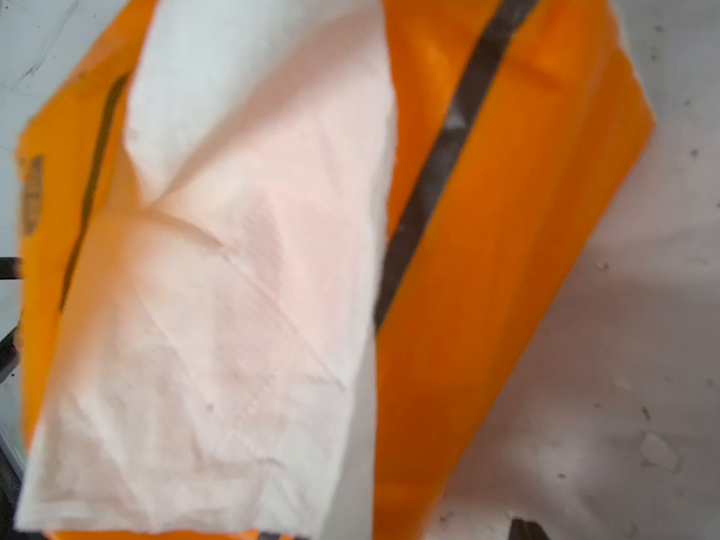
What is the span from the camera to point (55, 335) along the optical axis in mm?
98

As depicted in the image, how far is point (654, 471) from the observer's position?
0.092 m

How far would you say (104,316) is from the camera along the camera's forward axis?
90mm

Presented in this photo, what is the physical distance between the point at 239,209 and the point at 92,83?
0.048 meters

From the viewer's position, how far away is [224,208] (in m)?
0.078

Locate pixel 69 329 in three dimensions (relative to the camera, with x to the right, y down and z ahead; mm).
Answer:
(-53, 11, 93)

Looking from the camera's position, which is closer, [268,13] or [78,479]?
[268,13]

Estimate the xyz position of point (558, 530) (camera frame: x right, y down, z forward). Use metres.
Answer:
(0.050, 0.061, 0.104)

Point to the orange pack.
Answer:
(526, 166)

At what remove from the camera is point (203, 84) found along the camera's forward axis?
2.89 inches

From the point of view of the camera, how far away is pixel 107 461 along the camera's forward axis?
0.089 m

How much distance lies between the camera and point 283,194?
72mm

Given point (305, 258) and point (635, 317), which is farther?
point (635, 317)

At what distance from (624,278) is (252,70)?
0.292 ft

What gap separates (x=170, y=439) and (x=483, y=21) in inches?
3.23

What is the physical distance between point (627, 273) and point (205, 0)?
0.098 meters

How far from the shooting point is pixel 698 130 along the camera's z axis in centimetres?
9.2

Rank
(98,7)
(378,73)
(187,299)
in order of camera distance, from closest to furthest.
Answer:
(378,73)
(187,299)
(98,7)
